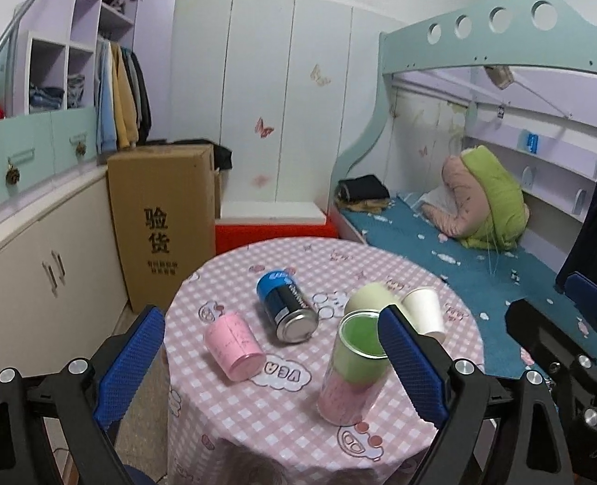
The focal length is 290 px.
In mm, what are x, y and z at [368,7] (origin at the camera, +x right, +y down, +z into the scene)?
(536, -1607, 1433)

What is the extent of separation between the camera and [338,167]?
74.58 inches

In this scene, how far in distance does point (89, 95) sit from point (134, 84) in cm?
32.3

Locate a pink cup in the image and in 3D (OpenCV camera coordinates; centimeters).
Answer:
(232, 346), at (-7.6, 12.5, 31.8)

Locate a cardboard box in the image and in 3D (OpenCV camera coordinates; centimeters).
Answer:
(165, 218), at (-56.2, -9.7, 111.0)

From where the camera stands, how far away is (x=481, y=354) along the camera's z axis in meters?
0.385

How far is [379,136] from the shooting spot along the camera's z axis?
183.5cm

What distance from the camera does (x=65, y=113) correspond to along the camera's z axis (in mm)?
711

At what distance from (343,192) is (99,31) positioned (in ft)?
5.994

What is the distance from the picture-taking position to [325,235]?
1.702 meters

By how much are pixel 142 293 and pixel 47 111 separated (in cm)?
96.2

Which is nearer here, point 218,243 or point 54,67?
point 54,67

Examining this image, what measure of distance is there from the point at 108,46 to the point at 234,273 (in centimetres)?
124.9

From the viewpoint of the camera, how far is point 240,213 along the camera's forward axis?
1670 millimetres

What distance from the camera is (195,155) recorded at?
1.021 meters

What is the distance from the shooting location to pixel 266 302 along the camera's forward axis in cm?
42.5

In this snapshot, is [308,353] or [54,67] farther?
[54,67]

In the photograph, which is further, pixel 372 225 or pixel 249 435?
pixel 372 225

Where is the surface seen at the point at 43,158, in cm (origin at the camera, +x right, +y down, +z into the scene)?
(-84.7, -27.3, 63.4)
